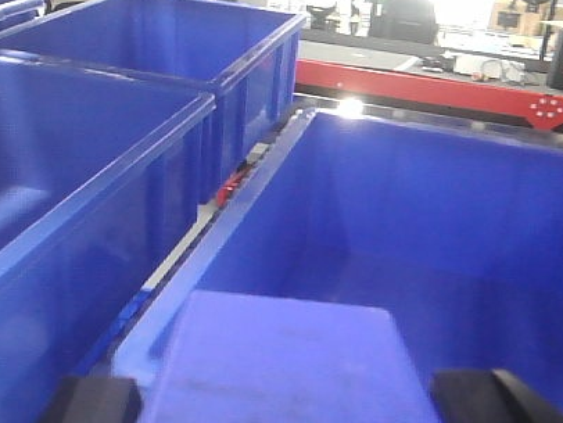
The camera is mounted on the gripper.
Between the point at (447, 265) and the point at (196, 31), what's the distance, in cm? As the crow flies, the point at (447, 265) to the point at (196, 31) is 68.6 cm.
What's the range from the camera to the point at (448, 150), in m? The point at (448, 150) appears at a camera distance of 0.725 m.
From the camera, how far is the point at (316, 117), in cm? The distance from the camera to the point at (316, 117) is 74.7 cm.
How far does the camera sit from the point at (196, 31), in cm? Looking through the camera, the point at (196, 31) is about 123.4 cm away.
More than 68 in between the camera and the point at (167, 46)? No.
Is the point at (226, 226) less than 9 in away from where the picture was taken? No.
